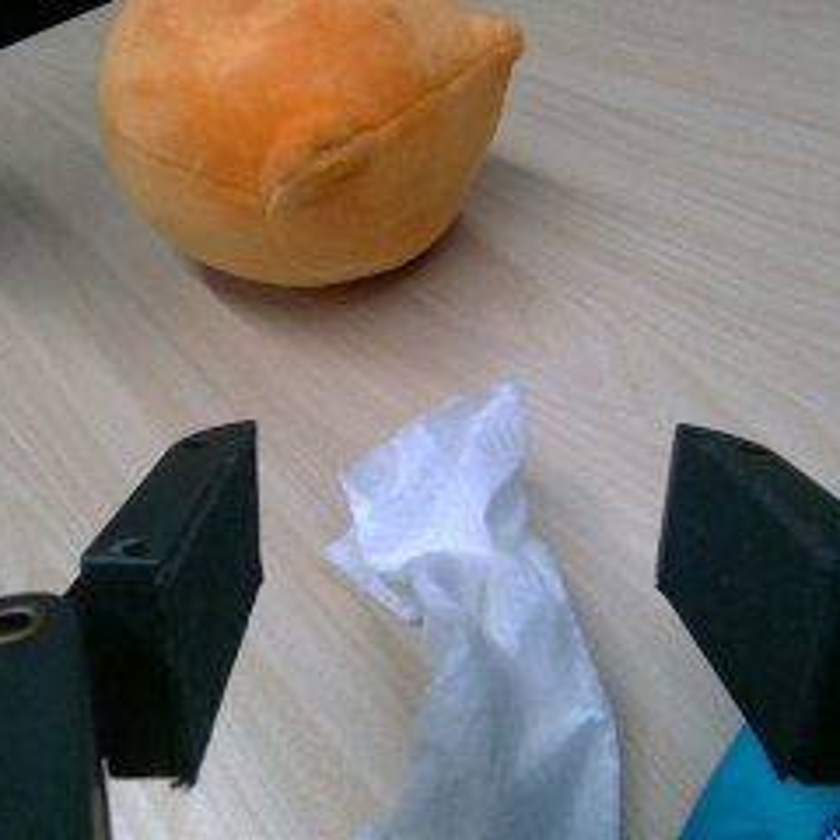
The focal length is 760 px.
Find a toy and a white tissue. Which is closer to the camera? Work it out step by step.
Toy: at (302, 113), depth ≈ 21.4 cm
White tissue: at (516, 768), depth ≈ 15.4 cm
Compare the depths: 15.4 < 21.4
Answer: white tissue
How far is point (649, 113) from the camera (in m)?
0.334
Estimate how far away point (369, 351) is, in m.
0.261
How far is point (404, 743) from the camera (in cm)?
17.3
